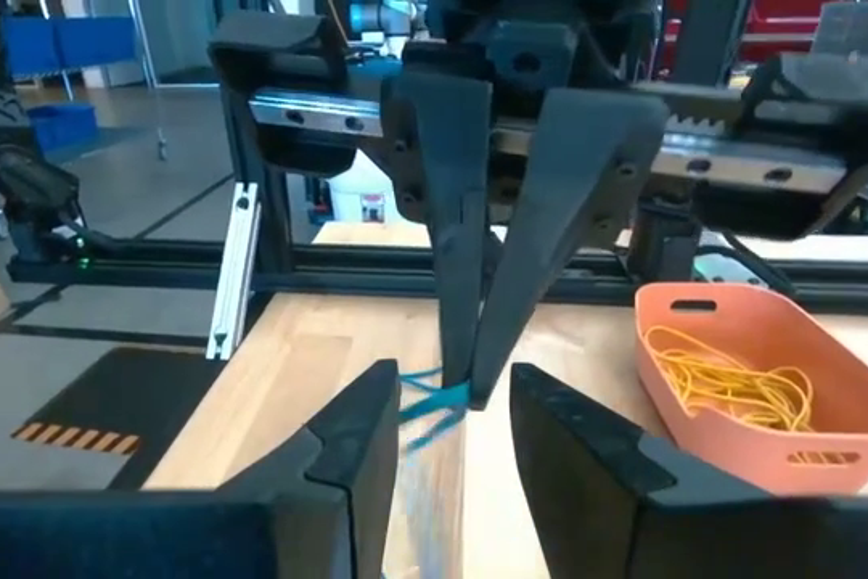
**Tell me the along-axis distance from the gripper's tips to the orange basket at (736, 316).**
25.0 cm from the fingertips.

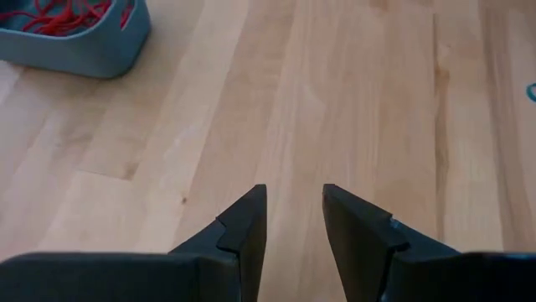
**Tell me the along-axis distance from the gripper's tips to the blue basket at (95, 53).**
12.6 cm from the fingertips.

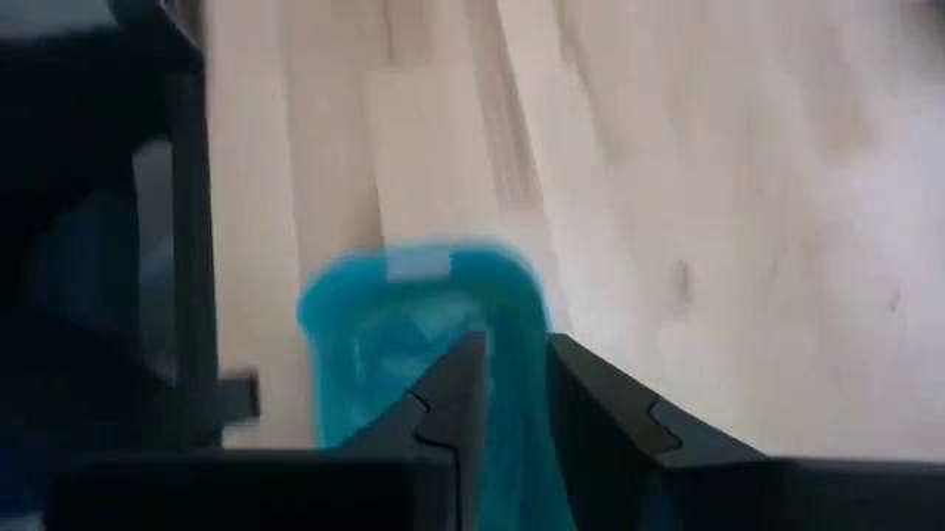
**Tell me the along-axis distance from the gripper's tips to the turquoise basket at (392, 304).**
13.4 cm from the fingertips.

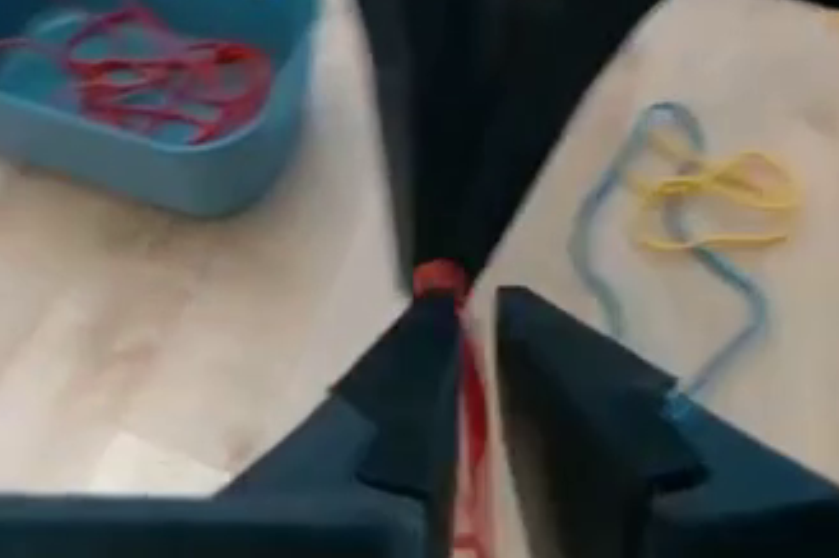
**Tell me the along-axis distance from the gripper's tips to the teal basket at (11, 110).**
18.2 cm from the fingertips.

